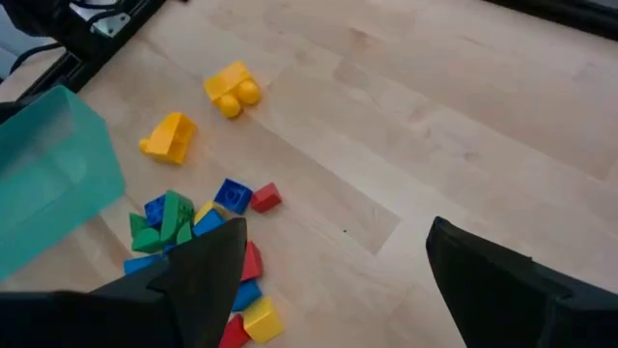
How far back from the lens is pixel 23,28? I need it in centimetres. Approximately 46 centimetres.
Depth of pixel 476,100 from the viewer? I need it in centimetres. Approximately 36 centimetres.
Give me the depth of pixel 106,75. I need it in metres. Approximately 0.55 metres.
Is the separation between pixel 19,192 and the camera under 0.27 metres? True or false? False.
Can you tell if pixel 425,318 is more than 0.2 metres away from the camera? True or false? True.
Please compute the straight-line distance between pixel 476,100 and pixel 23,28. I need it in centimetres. Approximately 64 centimetres.
